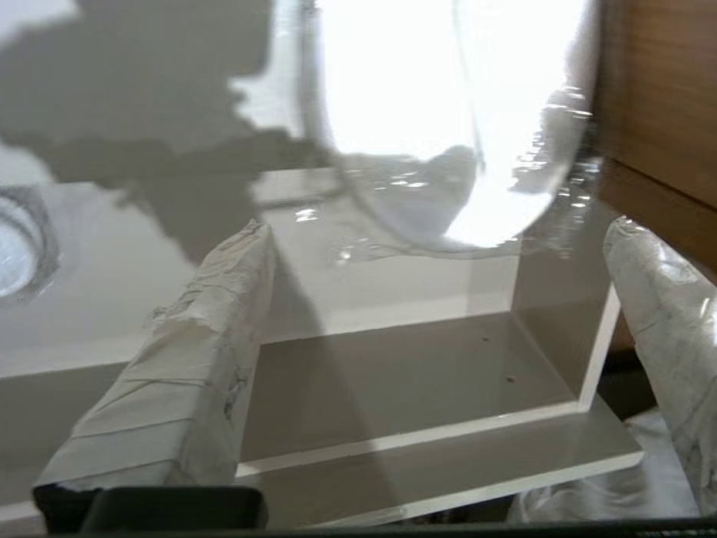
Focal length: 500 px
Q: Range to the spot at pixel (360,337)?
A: 53.6 cm
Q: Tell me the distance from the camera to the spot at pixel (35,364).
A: 49.1 cm
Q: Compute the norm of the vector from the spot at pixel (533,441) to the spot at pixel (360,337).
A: 20.4 cm
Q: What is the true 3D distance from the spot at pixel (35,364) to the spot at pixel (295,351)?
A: 24.0 cm
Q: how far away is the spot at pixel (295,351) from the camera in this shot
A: 51.9 cm
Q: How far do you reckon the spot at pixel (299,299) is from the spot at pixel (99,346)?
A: 19.1 cm
